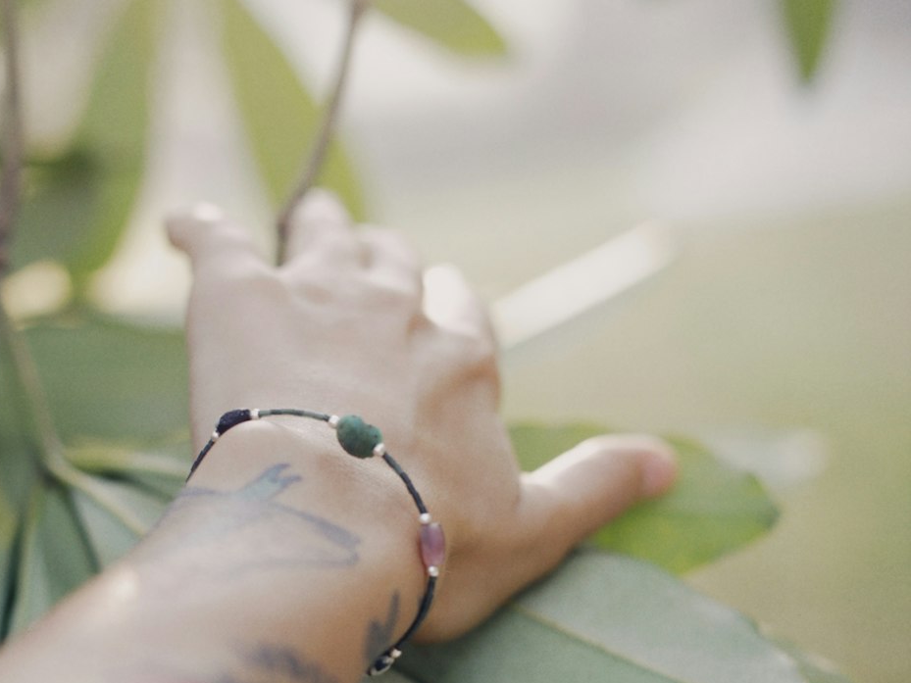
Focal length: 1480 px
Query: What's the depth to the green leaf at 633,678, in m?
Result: Approximately 0.345 meters
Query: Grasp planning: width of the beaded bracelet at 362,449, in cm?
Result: Approximately 5.4 centimeters
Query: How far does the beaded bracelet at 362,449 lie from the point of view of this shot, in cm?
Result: Approximately 33.9 centimeters
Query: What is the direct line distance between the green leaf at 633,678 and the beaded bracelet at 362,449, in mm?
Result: Approximately 83 millimeters
